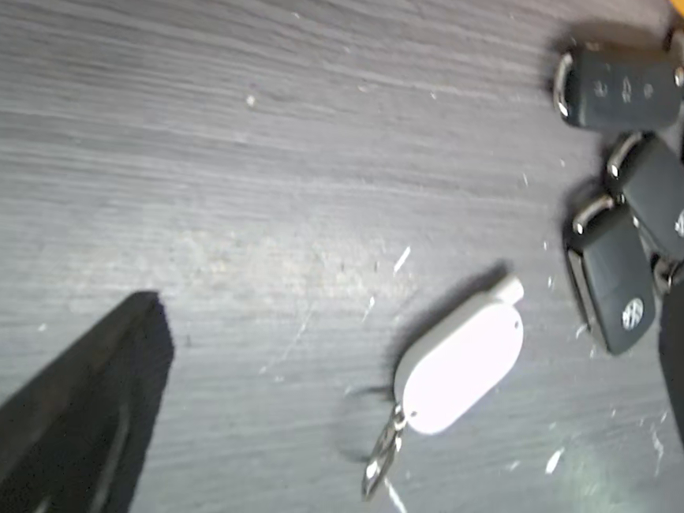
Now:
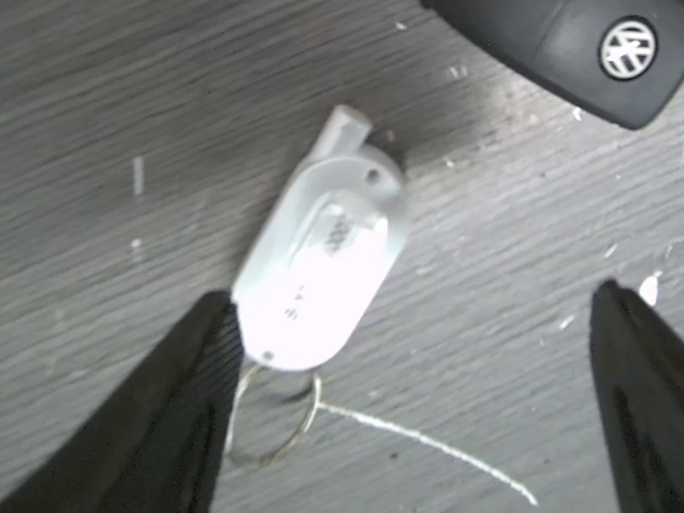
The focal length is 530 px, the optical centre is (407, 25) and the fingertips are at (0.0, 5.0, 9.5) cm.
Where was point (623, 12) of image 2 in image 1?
[638, 295]
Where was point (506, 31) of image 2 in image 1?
[598, 279]
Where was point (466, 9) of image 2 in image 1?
[588, 261]
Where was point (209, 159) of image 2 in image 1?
[437, 268]
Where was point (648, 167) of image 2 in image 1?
[587, 379]
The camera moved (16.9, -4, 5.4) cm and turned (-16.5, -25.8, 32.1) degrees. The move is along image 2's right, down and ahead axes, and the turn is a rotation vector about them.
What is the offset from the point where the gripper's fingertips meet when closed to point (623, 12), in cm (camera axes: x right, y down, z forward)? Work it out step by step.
In image 1: (638, 295)
Lens distortion: small
With the camera's turn undone = (638, 295) rotated by (16.5, 25.8, -32.1) degrees = (1100, -92)
Shift in x = 1100 - 623 = 477 px
Pixels from centre = 1100 - 407 = 693 px
Depth = (focal length * move right - pixels from centre * move ahead) / shift = (530 * 16.9 - 693 * 5.4) / 477 = (8957 - 3742.2) / 477 = 5214.8 / 477 = 10.9 cm
Right of the camera = (x - centre x) * depth / focal length = (623 - 407) * 10.9 / 530 = 4.4 cm
Down from the camera = (y - centre y) * depth / focal length = (12 - 25) * 10.9 / 530 = -0.3 cm
Offset = (right, down, depth) - fingertips = (4.4, -0.3, 10.9) - (0.0, 5.0, 9.5) = (4.4, -5.3, 1.4) cm
Between the fingers? no
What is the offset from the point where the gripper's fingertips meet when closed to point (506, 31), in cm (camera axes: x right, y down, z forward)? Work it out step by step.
In image 1: (598, 279)
Lens distortion: small
With the camera's turn undone = (598, 279) rotated by (16.5, 25.8, -32.1) degrees = (1019, -81)
Shift in x = 1019 - 506 = 513 px
Pixels from centre = 1019 - 407 = 612 px
Depth = (focal length * move right - pixels from centre * move ahead) / shift = (530 * 16.9 - 612 * 5.4) / 513 = (8957 - 3304.8) / 513 = 5652.2 / 513 = 11.0 cm
Right of the camera = (x - centre x) * depth / focal length = (506 - 407) * 11.0 / 530 = 2.1 cm
Down from the camera = (y - centre y) * depth / focal length = (31 - 25) * 11.0 / 530 = 0.1 cm
Offset = (right, down, depth) - fingertips = (2.1, 0.1, 11.0) - (0.0, 5.0, 9.5) = (2.1, -4.9, 1.5) cm
Between the fingers? no
